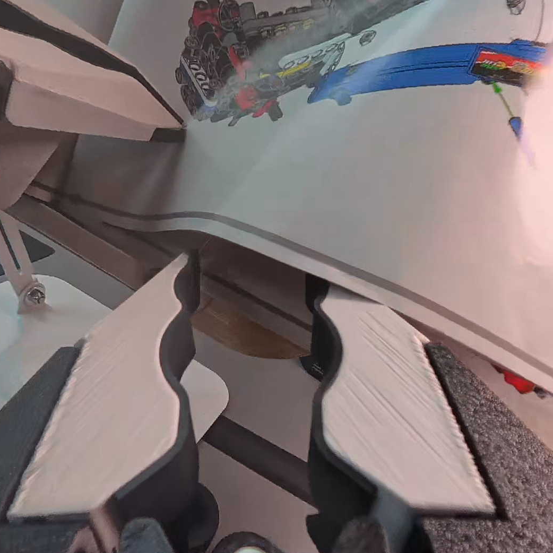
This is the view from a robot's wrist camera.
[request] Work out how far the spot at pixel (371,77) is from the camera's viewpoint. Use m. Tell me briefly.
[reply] Its depth is about 0.139 m.
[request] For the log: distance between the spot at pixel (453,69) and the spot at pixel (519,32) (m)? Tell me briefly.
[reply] approx 0.023 m
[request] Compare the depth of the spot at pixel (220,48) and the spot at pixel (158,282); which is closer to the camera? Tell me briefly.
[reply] That's the spot at pixel (158,282).
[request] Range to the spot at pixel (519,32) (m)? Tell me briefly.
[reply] About 0.135 m from the camera.
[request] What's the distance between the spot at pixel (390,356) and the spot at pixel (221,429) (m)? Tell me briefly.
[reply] approx 0.261 m
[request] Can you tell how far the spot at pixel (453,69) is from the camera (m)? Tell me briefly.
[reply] 0.132 m, roughly.
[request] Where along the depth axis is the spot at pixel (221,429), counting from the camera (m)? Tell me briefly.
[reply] I'd estimate 0.322 m.
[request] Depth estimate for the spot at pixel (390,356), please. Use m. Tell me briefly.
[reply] That's 0.091 m.
